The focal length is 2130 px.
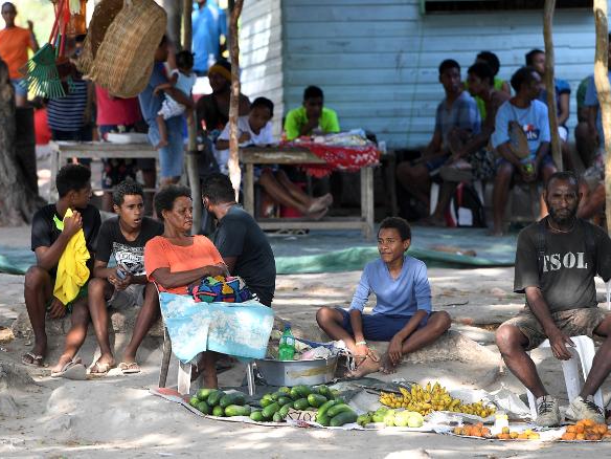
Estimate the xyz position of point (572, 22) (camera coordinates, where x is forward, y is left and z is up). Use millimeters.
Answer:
(25156, -3146, 2433)

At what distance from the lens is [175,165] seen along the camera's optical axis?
68.4ft

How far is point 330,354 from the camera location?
11900mm

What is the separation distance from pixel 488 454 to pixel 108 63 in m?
6.78

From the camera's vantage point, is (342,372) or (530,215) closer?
(342,372)

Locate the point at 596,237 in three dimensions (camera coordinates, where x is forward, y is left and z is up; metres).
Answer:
(11.48, -1.56, -0.04)

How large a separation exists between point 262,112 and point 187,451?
11.9 metres

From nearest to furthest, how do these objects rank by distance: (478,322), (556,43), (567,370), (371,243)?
1. (567,370)
2. (478,322)
3. (371,243)
4. (556,43)

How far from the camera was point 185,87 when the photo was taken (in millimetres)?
20771

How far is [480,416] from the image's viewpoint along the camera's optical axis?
35.0ft

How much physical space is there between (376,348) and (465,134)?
1085 centimetres

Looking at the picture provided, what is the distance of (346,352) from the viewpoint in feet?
39.7

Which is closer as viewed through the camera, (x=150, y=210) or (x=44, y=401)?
(x=44, y=401)

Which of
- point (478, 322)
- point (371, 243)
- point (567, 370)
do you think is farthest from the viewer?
point (371, 243)

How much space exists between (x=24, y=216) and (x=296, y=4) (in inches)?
169

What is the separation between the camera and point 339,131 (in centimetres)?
2294

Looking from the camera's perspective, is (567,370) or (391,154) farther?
(391,154)

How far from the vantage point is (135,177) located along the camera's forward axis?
2321 centimetres

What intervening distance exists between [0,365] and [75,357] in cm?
123

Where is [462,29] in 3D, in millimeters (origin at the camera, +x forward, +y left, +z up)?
(25145, -1854, 2348)

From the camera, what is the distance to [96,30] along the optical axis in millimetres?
15871

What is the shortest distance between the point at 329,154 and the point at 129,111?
260cm

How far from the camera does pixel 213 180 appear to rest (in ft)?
41.0
